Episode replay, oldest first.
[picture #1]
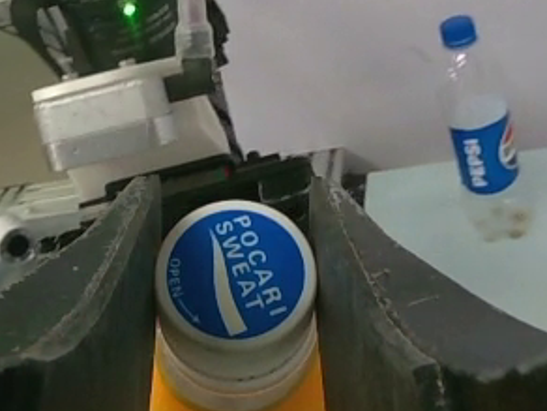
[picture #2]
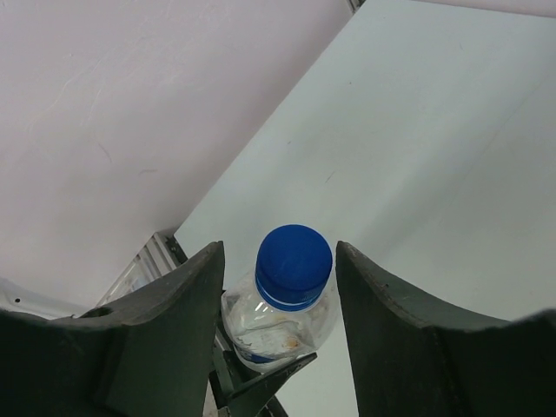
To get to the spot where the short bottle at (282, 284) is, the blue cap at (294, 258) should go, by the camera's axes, 0.5 centimeters left, 1.0 centimeters down and 0.2 centimeters back.
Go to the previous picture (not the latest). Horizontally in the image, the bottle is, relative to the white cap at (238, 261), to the right.
